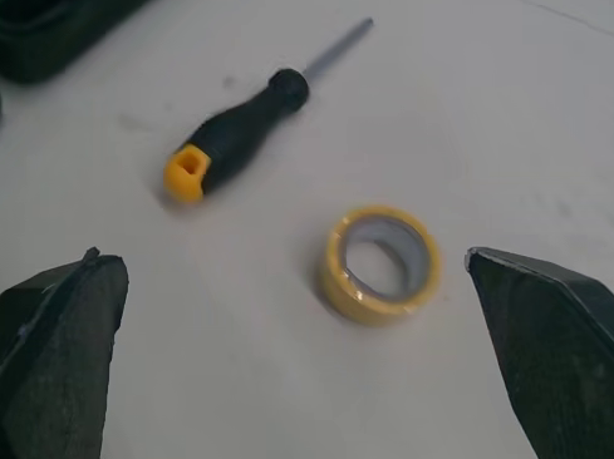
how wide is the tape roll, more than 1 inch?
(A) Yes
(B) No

(A)

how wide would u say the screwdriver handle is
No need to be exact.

1 inch

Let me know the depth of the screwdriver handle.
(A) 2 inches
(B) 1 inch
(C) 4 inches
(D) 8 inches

(D)

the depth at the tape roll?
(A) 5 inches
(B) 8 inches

(B)

